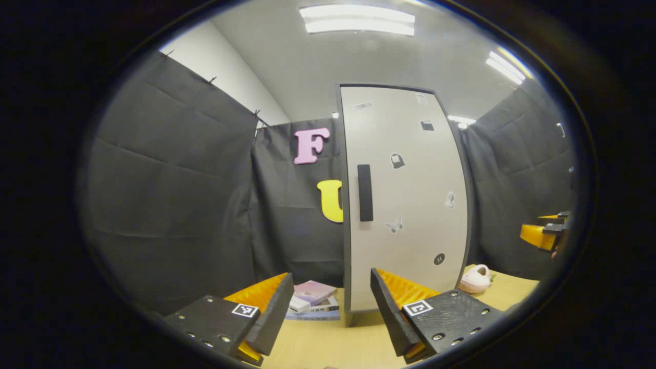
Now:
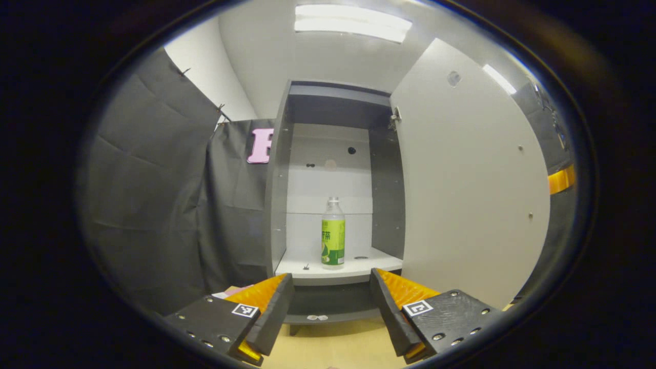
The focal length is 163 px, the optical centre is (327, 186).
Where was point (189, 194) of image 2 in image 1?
[240, 198]
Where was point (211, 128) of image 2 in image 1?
[251, 134]
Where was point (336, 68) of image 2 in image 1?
[359, 66]
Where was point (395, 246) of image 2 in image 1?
hidden
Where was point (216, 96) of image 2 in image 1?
[248, 103]
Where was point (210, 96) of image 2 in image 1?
[243, 102]
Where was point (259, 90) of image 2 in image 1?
[287, 94]
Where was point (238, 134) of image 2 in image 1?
[280, 137]
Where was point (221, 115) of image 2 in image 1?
[258, 120]
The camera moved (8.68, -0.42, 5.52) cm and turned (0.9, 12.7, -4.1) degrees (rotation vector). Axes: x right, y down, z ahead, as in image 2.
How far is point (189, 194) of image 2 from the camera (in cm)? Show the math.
Match in image 1: (240, 198)
Lens distortion: too large to triangulate
Estimated depth: about 77.2 cm
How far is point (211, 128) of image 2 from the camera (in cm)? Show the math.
Match in image 1: (251, 134)
Lens distortion: too large to triangulate
Estimated depth: about 102.3 cm
